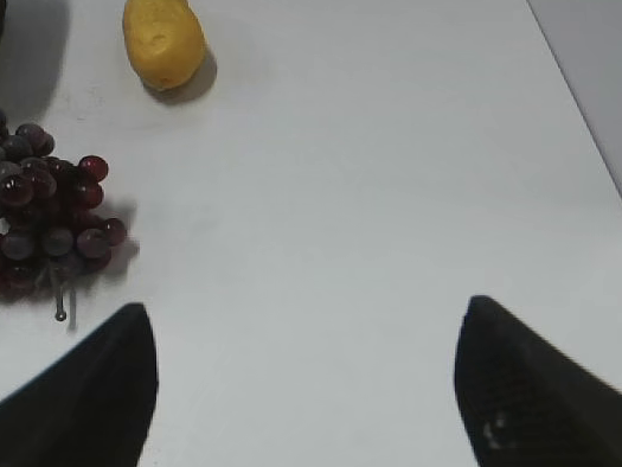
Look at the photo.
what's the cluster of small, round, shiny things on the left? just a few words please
a bunch of grapes
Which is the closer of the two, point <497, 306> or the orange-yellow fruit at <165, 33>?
Point <497, 306>
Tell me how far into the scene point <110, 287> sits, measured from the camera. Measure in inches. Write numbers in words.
Fourteen inches
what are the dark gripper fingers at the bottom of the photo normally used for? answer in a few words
grasping and holding objects
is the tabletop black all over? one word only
white
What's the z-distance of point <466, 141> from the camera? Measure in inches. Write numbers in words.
Eighteen inches
